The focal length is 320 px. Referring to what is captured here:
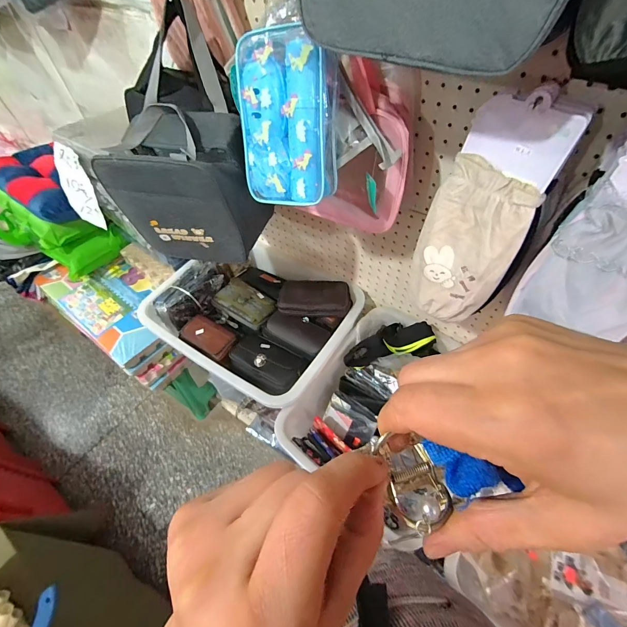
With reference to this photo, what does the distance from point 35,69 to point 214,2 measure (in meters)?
1.391

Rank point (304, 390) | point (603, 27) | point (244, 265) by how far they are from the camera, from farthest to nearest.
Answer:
point (244, 265) → point (304, 390) → point (603, 27)

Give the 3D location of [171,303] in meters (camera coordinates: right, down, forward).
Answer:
(-0.380, -0.027, 0.850)

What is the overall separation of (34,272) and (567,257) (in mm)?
1527

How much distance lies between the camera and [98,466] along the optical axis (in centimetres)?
133.2

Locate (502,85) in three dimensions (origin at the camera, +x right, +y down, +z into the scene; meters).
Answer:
(0.252, -0.304, 0.428)

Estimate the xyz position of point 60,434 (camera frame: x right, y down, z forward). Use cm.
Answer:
(-113.8, 54.5, 142.4)

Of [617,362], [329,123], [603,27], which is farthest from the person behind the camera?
[329,123]

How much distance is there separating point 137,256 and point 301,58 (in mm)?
921

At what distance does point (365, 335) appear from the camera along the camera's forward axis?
0.818 m

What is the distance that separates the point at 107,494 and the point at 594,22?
1720 mm

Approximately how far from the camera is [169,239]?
2.045 ft

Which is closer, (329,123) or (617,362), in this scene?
(617,362)

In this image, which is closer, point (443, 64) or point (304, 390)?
point (443, 64)

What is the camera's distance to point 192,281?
35.40 inches

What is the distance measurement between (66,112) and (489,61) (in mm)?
1899

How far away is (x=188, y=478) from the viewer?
1.277m

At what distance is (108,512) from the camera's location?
47.52 inches

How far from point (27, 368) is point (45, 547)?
1.186 m

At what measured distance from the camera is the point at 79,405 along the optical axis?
59.24 inches

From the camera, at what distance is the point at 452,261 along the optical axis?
19.63 inches

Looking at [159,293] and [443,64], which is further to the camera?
[159,293]

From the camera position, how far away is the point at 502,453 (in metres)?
0.107
